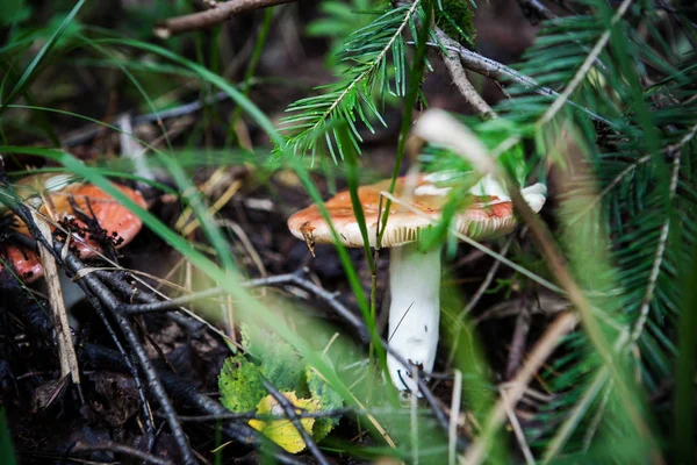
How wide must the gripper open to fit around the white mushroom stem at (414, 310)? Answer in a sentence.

The white mushroom stem at (414, 310) has a width of 1.8 cm.

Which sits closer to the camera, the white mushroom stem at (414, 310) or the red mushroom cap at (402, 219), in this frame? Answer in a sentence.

When the white mushroom stem at (414, 310) and the red mushroom cap at (402, 219) are compared by distance to the camera, the closer is the red mushroom cap.

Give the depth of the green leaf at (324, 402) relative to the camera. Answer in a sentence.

Relative to the camera, the green leaf at (324, 402) sits at a depth of 21.6 cm.

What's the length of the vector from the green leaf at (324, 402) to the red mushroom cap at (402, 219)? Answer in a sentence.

The green leaf at (324, 402) and the red mushroom cap at (402, 219) sit about 6.3 cm from each other.

